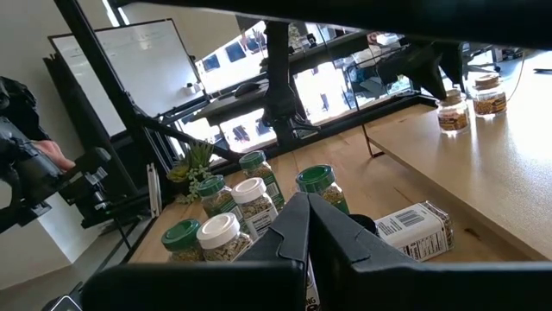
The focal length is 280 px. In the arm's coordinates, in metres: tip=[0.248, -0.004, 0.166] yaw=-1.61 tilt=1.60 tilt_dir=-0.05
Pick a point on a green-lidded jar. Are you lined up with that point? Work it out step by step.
Green-lidded jar: pixel (315, 180)
Spot straight below the gripper: below the image
Gap right in the image ≈ 0.003 m
Gap up in the image ≈ 0.184 m
Image right, in the arm's axes = (cos(yaw), sin(yaw)) = (cos(-1.61), sin(-1.61)) = (-0.039, -0.999)
Image up, in the arm's axes = (-sin(yaw), cos(yaw)) = (0.999, -0.039)
Move = gap right × image right + gap up × image up = 0.003 × (-0.039, -0.999) + 0.184 × (0.999, -0.039) = (0.184, -0.010) m
Goal = tip + move = (0.248, -0.004) + (0.184, -0.010) = (0.432, -0.014) m
Length of the move = √(0.184² + (-0.010)²) = 0.184 m
Lined up (within 0.02 m)? 0.184 ≥ 0.02, so no
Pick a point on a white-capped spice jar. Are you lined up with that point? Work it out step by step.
White-capped spice jar: pixel (252, 198)
Spot straight below the gripper: below the image
Gap right in the image ≈ -0.078 m
Gap up in the image ≈ 0.213 m
Image right, in the arm's axes = (cos(yaw), sin(yaw)) = (cos(-1.61), sin(-1.61)) = (-0.039, -0.999)
Image up, in the arm's axes = (-sin(yaw), cos(yaw)) = (0.999, -0.039)
Move = gap right × image right + gap up × image up = -0.078 × (-0.039, -0.999) + 0.213 × (0.999, -0.039) = (0.216, 0.070) m
Goal = tip + move = (0.248, -0.004) + (0.216, 0.070) = (0.464, 0.066) m
Length of the move = √(0.216² + 0.070²) = 0.227 m
Lined up (within 0.02 m)? 0.227 ≥ 0.02, so no
